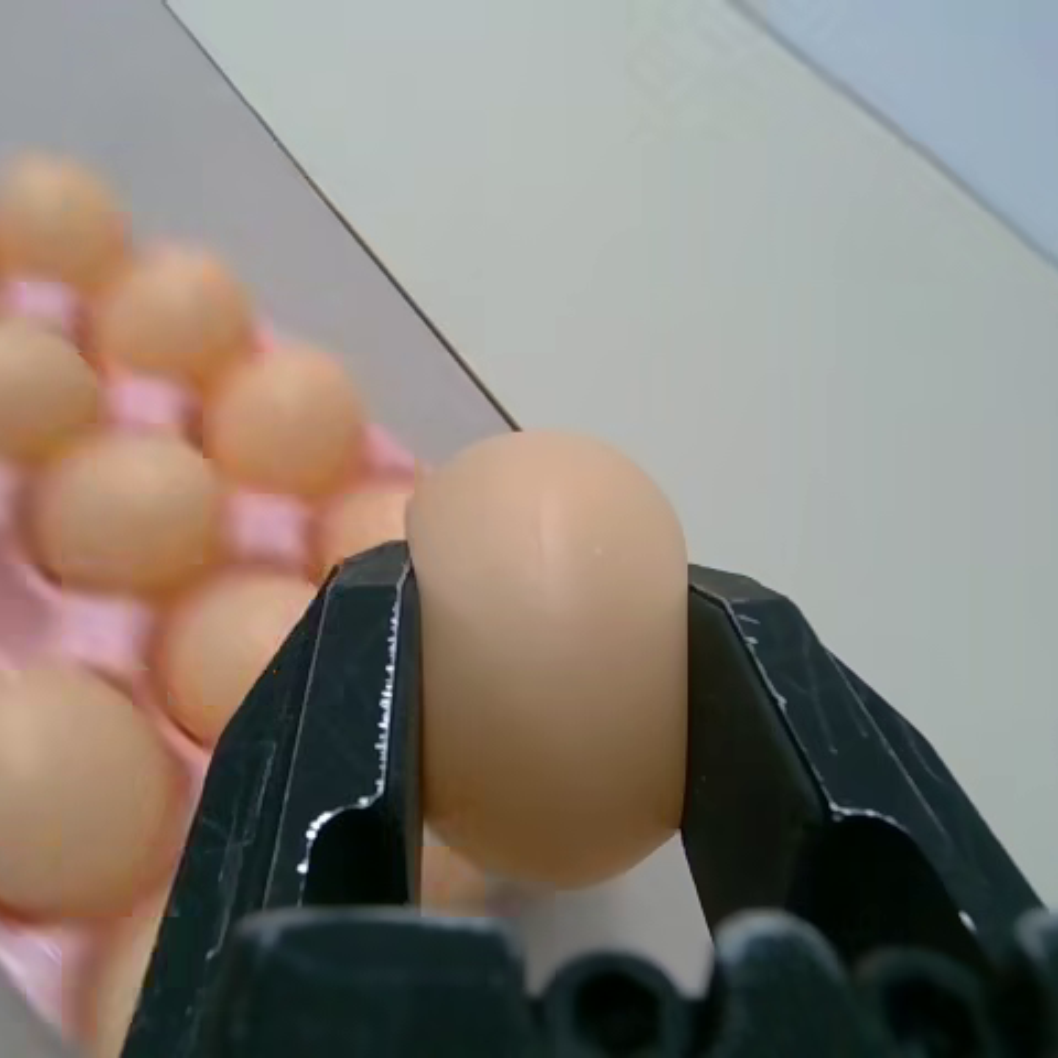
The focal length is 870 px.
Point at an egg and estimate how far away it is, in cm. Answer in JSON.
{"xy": [545, 545], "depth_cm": 8.2}
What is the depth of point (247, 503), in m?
0.205
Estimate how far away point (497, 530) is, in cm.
8.4
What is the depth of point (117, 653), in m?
0.177
